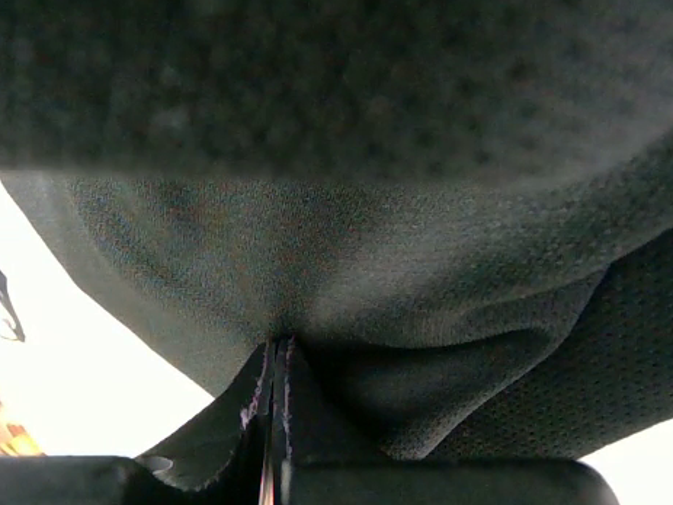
Which would the camera see as farther away: the point at (329,249) or the point at (583,179)?
a: the point at (583,179) b: the point at (329,249)

b: the point at (329,249)

The point at (214,256) vs the point at (351,271), which is nearer the lens?
a: the point at (214,256) b: the point at (351,271)

b: the point at (351,271)

Measured from the camera, is the point at (519,16) farther than the point at (399,350)?
a: No b: Yes

a: No

How far does the point at (644,102) lie from the point of view of this shot?
a: 0.066 metres b: 0.139 metres c: 0.046 metres d: 0.096 metres

a: 0.066 metres

